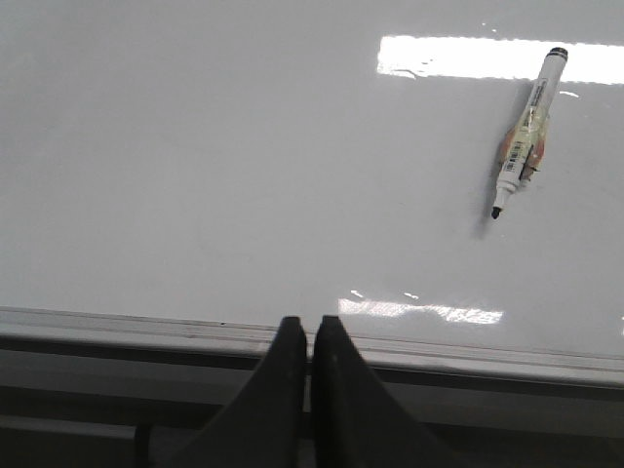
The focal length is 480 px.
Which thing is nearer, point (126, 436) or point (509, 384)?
point (509, 384)

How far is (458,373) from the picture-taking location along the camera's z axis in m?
0.322

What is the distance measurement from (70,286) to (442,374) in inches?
10.25

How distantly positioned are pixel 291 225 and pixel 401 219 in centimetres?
8.0

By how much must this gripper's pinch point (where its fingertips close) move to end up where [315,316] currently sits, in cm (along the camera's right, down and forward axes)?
(0.2, 3.7, 21.6)

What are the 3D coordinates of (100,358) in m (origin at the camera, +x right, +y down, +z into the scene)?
(-0.146, 0.099, 0.334)

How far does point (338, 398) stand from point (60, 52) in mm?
397

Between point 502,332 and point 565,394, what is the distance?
0.059 meters

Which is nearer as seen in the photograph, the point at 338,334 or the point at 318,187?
the point at 338,334

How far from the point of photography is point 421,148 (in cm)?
36.5

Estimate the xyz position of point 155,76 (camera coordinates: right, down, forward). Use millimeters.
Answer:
(-122, -108, 378)

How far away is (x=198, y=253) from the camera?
13.45 inches

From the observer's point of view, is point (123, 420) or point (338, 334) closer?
point (338, 334)

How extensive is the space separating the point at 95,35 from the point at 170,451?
0.339 metres

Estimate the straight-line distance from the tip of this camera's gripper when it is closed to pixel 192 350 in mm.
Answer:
229

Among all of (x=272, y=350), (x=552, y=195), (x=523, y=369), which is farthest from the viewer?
(x=552, y=195)

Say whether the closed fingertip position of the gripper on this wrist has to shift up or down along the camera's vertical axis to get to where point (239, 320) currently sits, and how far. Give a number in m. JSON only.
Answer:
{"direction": "down", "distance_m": 0.040}

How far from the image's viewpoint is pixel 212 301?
13.13 inches

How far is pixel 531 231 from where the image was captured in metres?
0.349

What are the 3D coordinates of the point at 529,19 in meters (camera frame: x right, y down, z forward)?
(0.177, -0.159, 0.396)

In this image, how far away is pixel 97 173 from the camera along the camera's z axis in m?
0.356

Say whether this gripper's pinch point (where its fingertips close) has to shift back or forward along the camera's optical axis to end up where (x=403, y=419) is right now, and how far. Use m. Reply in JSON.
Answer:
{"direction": "back", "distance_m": 0.043}

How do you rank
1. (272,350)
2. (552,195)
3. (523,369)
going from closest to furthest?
(272,350)
(523,369)
(552,195)

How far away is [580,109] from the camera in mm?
375

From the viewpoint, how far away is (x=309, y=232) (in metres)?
0.347

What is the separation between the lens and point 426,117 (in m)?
0.371

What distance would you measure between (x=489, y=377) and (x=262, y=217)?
0.621 feet
